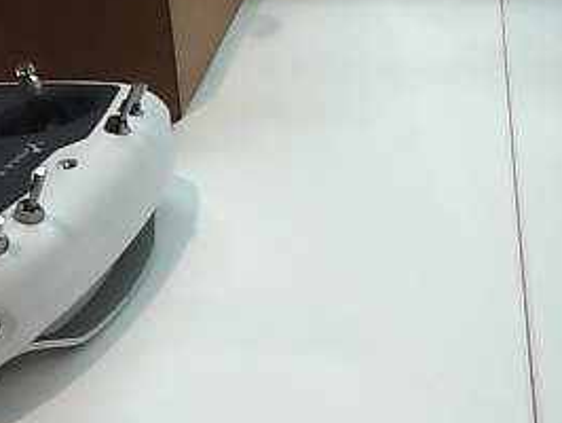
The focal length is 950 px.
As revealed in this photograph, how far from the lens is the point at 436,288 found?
0.383 m

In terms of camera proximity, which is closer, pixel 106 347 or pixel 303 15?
pixel 106 347

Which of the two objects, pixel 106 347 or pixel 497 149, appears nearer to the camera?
pixel 106 347

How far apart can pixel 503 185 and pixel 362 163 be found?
0.224 feet

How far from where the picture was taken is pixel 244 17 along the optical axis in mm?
621

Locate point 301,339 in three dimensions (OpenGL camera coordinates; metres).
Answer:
(0.008, -0.049, -0.361)

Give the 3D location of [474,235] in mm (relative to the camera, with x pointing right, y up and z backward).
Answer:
(83, -11, -411)

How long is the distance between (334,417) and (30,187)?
13.2 cm

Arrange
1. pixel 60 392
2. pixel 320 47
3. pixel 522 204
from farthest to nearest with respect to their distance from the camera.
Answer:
pixel 320 47
pixel 522 204
pixel 60 392

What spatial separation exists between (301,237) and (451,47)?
20.8cm

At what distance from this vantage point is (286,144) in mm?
485

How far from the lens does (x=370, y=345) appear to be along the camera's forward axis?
0.357m

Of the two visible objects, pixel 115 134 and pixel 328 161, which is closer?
pixel 115 134

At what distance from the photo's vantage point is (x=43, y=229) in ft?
1.051

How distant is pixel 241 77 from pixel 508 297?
0.235m

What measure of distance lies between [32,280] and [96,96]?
0.372 ft

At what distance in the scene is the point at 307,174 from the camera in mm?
460

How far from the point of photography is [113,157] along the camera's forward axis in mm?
359

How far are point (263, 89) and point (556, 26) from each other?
7.46 inches

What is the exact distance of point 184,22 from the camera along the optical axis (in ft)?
1.651

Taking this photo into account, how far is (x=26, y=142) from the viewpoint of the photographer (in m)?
0.370

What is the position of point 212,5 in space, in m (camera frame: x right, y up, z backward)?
(-0.040, 0.120, -0.559)

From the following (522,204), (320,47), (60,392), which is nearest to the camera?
(60,392)
